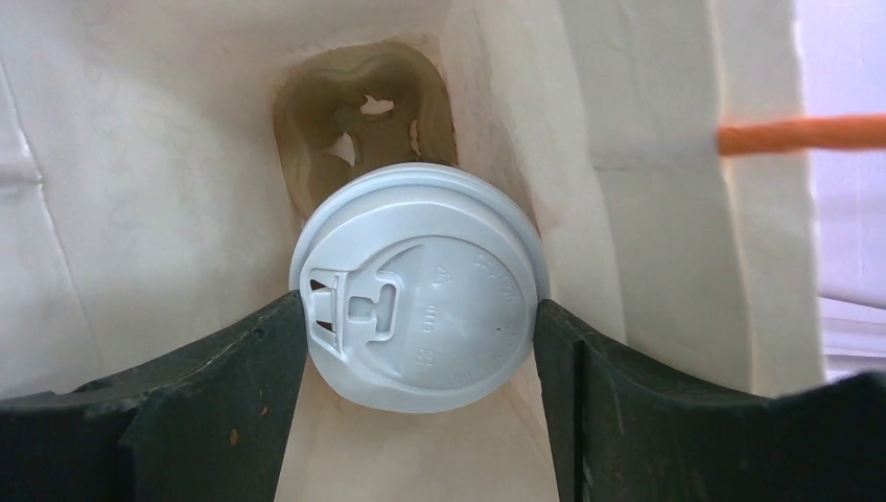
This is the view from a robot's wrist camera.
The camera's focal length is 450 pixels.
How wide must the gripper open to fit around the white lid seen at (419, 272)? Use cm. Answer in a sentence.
The white lid seen at (419, 272) is roughly 7.6 cm across.
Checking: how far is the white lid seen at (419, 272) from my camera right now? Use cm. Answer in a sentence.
The camera's distance to the white lid seen at (419, 272) comes out to 13.4 cm.
